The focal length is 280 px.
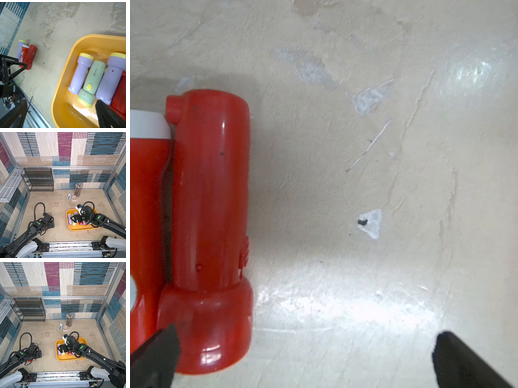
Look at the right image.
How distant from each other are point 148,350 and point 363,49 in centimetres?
17.0

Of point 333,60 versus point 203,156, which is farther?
point 333,60

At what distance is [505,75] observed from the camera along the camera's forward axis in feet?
0.597

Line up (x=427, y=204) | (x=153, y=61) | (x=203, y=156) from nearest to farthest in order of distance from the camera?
(x=203, y=156), (x=153, y=61), (x=427, y=204)

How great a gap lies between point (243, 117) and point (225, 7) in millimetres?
70

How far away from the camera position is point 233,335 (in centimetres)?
12.6

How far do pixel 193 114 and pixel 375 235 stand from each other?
0.120 metres

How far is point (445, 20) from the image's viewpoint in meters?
0.173

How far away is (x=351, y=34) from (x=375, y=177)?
3.20 inches

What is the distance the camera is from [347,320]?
0.573 ft

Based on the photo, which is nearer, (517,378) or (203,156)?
(203,156)

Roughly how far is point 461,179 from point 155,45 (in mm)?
197

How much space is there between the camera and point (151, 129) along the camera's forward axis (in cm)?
11.6

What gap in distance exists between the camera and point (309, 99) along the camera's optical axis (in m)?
0.163

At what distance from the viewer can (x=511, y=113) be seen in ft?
0.604

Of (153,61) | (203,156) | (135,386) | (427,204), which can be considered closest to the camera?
(135,386)

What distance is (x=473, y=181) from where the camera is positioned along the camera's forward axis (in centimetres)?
18.3

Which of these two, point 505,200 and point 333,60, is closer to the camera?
point 333,60

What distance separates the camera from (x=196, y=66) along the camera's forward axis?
0.499 ft

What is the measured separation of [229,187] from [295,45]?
0.090 metres

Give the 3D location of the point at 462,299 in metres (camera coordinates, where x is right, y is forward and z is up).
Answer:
(0.090, 0.186, -0.065)

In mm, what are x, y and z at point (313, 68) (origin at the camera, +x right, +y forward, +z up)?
(-7, 163, 70)

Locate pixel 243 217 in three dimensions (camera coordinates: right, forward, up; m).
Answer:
(-0.041, 0.137, -0.011)
